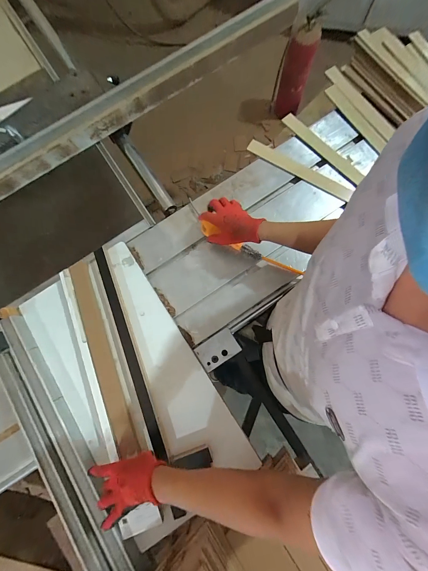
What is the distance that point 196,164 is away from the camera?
1483mm

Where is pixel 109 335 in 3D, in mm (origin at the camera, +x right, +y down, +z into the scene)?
(-281, 133, 666)

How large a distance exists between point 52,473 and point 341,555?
0.602m

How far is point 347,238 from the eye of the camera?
0.283m

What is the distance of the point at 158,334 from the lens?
65.7 centimetres

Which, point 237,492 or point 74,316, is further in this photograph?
point 74,316

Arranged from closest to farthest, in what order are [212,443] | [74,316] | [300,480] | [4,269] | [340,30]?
[300,480] < [212,443] < [74,316] < [4,269] < [340,30]

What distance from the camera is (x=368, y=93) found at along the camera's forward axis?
733mm

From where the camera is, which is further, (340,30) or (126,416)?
(340,30)

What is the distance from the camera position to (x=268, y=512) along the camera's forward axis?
335 mm

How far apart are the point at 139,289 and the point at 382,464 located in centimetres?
59.9

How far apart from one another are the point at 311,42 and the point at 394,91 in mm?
597

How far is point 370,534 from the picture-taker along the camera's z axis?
0.217m

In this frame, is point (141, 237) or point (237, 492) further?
point (141, 237)

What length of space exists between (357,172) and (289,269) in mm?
337

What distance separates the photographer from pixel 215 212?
24.84 inches

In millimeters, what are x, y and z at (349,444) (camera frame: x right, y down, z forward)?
(132, 155, 243)

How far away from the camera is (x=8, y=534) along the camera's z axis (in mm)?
1028

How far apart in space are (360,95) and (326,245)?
71.5 cm

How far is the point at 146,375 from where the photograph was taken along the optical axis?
0.637m

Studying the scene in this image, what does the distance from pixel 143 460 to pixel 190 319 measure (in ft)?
1.059

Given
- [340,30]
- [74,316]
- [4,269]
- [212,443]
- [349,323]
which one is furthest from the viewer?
[340,30]

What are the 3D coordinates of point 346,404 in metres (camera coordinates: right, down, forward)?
(0.128, 0.115, 0.241)
